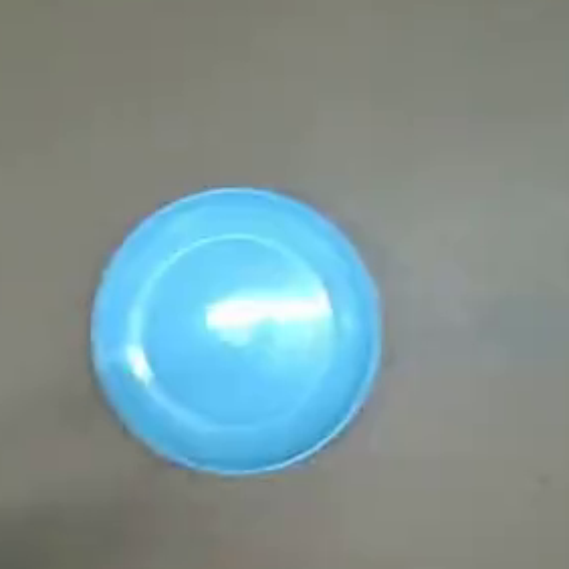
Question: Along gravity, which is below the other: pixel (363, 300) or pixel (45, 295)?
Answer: pixel (45, 295)

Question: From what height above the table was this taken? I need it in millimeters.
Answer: 565

